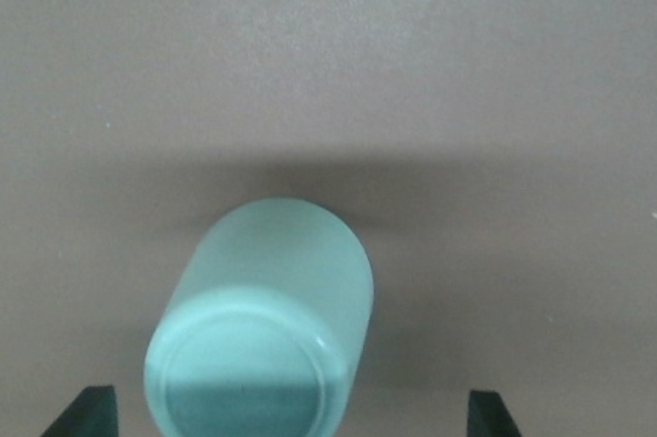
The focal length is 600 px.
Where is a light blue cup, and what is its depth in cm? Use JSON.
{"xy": [253, 354], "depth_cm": 15.4}
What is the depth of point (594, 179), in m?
0.231
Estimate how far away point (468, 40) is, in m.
0.224
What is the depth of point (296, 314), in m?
0.155
